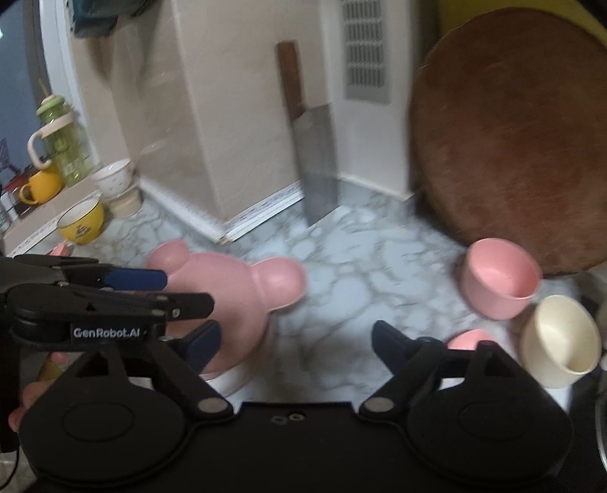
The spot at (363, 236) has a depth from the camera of 17.8 in.
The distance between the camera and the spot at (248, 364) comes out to 10.3 in.
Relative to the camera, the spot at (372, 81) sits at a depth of 13.8 in.
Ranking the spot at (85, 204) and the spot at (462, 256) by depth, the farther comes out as the spot at (85, 204).
